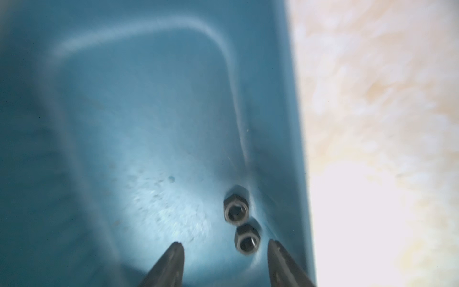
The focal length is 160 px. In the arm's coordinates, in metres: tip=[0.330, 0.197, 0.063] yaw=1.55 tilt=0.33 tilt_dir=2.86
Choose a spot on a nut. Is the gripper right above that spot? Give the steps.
Nut: at (247, 236)
Going straight down, the gripper lands at: (223, 208)
Gap right in the image ~ 0.022 m
Gap up in the image ~ -0.026 m
Image right, in the arm's axes = (cos(yaw), sin(yaw)) = (cos(1.55), sin(1.55)) = (0.021, 1.000)
Image up, in the arm's axes = (-sin(yaw), cos(yaw)) = (-1.000, 0.021)
Move = gap right * image right + gap up * image up = 0.022 * (0.021, 1.000) + (-0.026) * (-1.000, 0.021) = (0.026, 0.021) m
New position = tip + move = (0.330, 0.197) + (0.026, 0.021) = (0.356, 0.218) m
Distance to move = sqrt(0.026**2 + 0.021**2) = 0.033 m
Lined up (within 0.02 m)? 0.033 >= 0.02, so no
